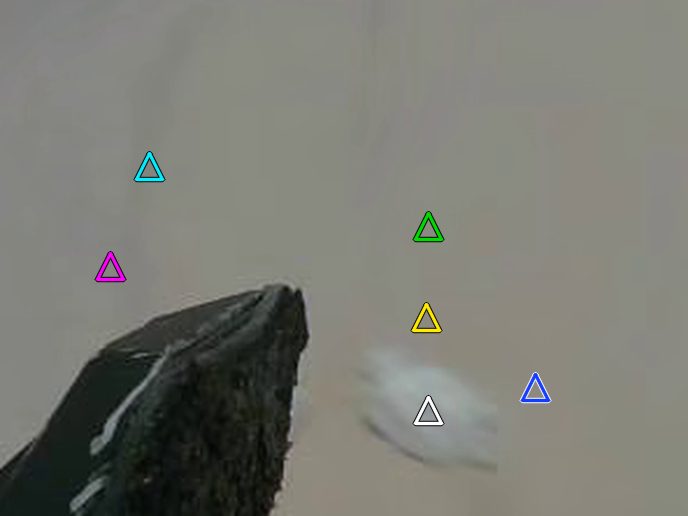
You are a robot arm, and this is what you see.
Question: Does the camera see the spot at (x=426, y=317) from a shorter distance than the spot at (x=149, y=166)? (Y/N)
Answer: Y

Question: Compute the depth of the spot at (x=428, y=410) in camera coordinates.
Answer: 44.3 centimetres

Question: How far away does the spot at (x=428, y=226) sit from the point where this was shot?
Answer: 54.3 centimetres

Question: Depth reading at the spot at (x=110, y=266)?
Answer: 57.3 centimetres

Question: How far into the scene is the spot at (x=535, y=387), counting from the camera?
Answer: 45.2 centimetres

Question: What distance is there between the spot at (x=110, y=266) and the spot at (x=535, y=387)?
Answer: 26.0 centimetres

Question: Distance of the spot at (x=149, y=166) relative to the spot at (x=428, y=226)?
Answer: 19.7 centimetres

